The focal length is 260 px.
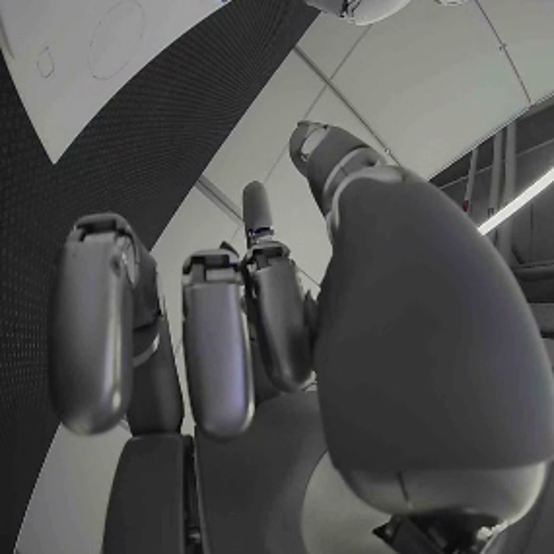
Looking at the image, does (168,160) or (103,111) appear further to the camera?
(168,160)

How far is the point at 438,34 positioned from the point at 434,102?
333 millimetres

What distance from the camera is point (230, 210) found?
1375 millimetres

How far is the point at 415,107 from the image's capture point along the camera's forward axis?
124.6cm

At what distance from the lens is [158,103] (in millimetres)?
333

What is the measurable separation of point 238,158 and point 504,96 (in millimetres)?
1642

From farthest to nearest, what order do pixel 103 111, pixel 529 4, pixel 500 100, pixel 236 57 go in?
pixel 500 100
pixel 529 4
pixel 236 57
pixel 103 111

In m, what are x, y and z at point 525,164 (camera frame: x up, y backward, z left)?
(1.310, -2.591, -3.760)

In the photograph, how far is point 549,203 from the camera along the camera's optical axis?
205.9 cm

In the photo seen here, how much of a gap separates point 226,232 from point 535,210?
388.2 cm

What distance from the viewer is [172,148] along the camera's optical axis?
0.501 meters

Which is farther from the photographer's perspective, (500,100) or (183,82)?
(500,100)

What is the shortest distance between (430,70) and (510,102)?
57.7 centimetres

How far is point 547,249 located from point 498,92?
2550 millimetres

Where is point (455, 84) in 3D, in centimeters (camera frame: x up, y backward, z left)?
(89.5, -109.3, -101.6)

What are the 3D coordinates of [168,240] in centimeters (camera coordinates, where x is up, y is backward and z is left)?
(14.4, -133.2, 58.0)

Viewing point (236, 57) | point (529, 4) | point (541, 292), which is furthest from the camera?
point (541, 292)

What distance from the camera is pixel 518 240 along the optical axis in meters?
2.573

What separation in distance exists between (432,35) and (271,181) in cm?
113.3

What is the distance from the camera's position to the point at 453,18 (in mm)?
891

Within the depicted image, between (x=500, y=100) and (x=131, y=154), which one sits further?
(x=500, y=100)

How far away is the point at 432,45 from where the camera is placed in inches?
40.34

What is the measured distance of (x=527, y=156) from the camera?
2537mm
